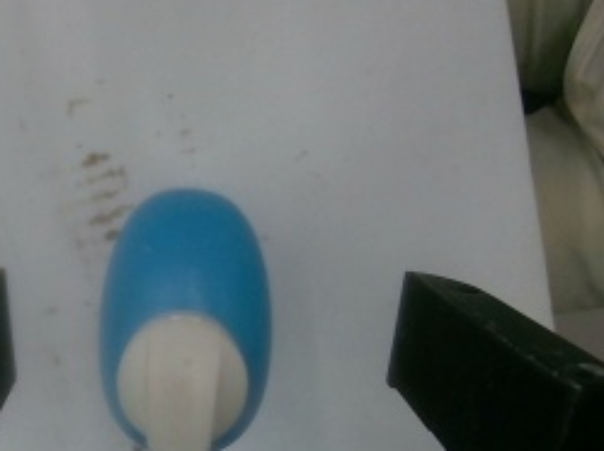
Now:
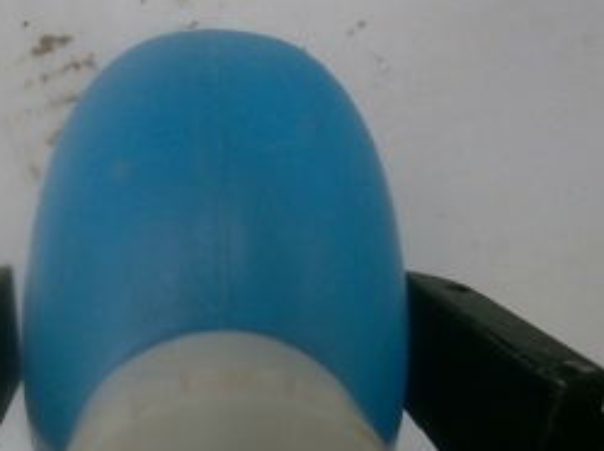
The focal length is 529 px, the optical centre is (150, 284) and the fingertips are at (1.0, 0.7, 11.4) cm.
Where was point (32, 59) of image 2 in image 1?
[82, 168]
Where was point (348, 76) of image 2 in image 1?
[294, 186]
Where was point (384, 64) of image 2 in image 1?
[320, 178]
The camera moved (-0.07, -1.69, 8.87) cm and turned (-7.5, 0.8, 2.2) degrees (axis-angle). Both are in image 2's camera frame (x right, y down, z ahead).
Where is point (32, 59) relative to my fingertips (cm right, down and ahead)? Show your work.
Match in image 1: (82, 168)
Lens distortion: small
Without the rotation = (82, 168) rotated by (7.5, -0.8, -2.2) degrees = (66, 96)
Shift in y = 96 - 59 = 37 px
Pixels from centre = 96 - 284 = -188 px
Depth = (focal length · move down - pixels from centre · move ahead) / shift = (529 · (-1.69) - (-188) · 8.87) / 37 = (-894.01 - (-1667.56)) / 37 = 773.55 / 37 = 20.9 cm
Right of the camera = (x - centre x) · depth / focal length = (32 - 150) · 20.9 / 529 = -4.7 cm
Down from the camera = (y - centre y) · depth / focal length = (59 - 284) · 20.9 / 529 = -8.9 cm
Offset = (right, down, depth) - fingertips = (-4.7, -8.9, 20.9) - (1.0, 0.7, 11.4) = (-5.7, -9.6, 9.5) cm
Between the fingers? no
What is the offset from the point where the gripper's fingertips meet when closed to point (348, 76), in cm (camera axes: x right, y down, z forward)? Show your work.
Match in image 1: (294, 186)
Lens distortion: small
Without the rotation = (294, 186) rotated by (7.5, -0.8, -2.2) degrees = (286, 107)
Shift in x = 286 - 348 = -62 px
Pixels from centre = 286 - 150 = 136 px
Depth = (focal length · move right - pixels from centre · move ahead) / shift = (529 · (-0.07) - 136 · 8.87) / (-62) = (-37.03 - 1206.32) / (-62) = -1243.35 / (-62) = 20.1 cm
Right of the camera = (x - centre x) · depth / focal length = (348 - 150) · 20.1 / 529 = 7.5 cm
Down from the camera = (y - centre y) · depth / focal length = (76 - 284) · 20.1 / 529 = -7.9 cm
Offset = (right, down, depth) - fingertips = (7.5, -7.9, 20.1) - (1.0, 0.7, 11.4) = (6.5, -8.6, 8.7) cm
Between the fingers? no
